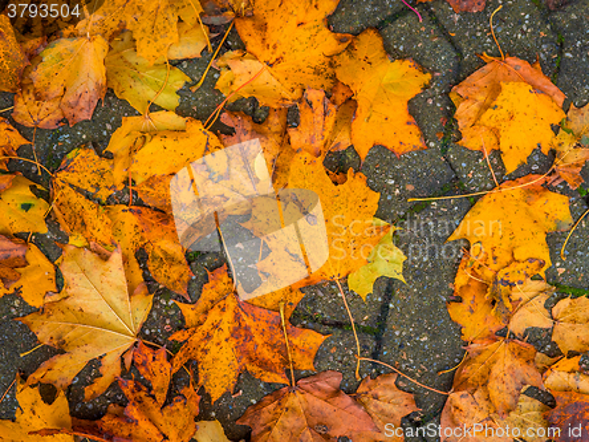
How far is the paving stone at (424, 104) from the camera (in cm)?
98.5
